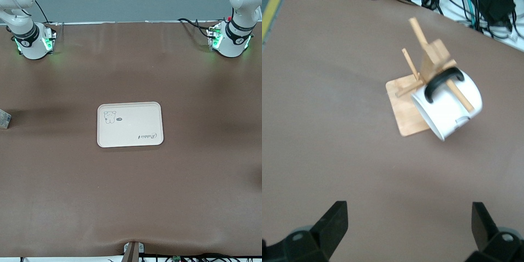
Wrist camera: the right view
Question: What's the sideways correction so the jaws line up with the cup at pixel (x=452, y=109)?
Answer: right: 55 mm

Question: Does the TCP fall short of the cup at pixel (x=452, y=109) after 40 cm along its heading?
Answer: no

